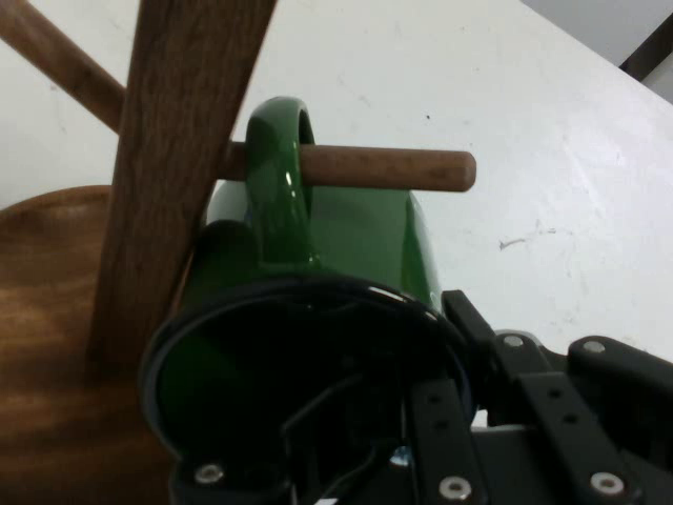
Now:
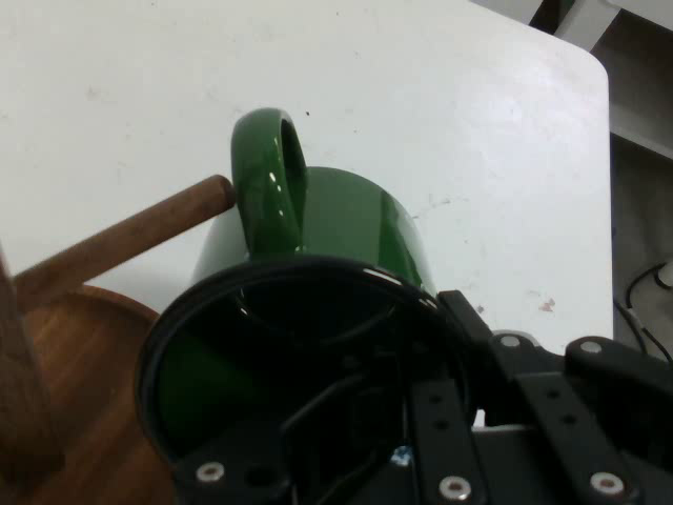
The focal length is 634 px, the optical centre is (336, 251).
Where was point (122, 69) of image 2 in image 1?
hidden
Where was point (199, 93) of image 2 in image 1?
[329, 75]
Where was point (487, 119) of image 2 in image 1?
[594, 159]
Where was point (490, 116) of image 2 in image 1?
[597, 157]
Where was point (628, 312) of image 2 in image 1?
hidden
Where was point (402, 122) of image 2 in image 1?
[515, 145]
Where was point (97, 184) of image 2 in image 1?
hidden
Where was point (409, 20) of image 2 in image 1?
[527, 48]
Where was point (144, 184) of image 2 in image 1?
hidden
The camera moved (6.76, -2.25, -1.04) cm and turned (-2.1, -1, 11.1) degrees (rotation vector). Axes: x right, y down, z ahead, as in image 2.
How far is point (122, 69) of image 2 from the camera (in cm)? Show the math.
Same point in image 1: hidden, so can't triangulate
Depth by eye ≈ 40.5 cm
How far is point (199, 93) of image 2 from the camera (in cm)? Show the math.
Same point in image 1: (329, 75)
Lens distortion: small
Without the rotation = (329, 75) rotated by (2.1, 1, -11.1) degrees = (304, 54)
Disparity in x = 304 - 199 = 105 px
Pixels from centre = 304 - 336 = -32 px
Depth = (focal length * move right - pixels from centre * move ahead) / disparity = (634 * 6.76 - (-32) * (-1.04)) / 105 = (4285.84 - 33.28) / 105 = 4252.56 / 105 = 40.5 cm
